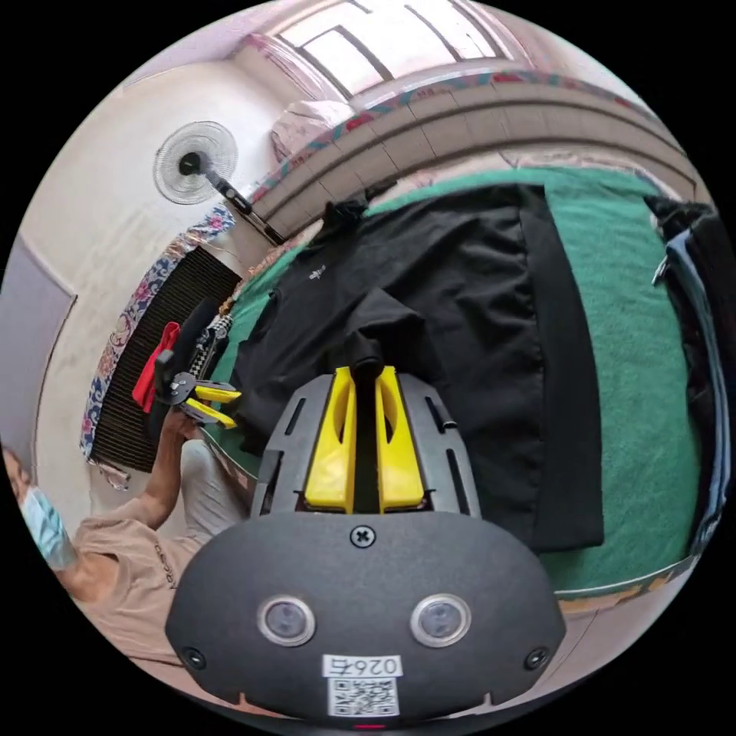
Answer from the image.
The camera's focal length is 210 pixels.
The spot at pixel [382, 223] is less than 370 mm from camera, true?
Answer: Nope.
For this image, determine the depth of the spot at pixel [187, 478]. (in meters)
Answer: I'd say 0.498 m.
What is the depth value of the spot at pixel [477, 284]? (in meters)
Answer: It's 0.294 m away.
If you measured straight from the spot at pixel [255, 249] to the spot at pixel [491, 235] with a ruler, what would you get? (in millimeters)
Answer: Approximately 1991 mm.
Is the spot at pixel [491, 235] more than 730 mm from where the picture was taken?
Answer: Nope.
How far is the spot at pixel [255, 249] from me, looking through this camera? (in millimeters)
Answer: About 1589 mm.
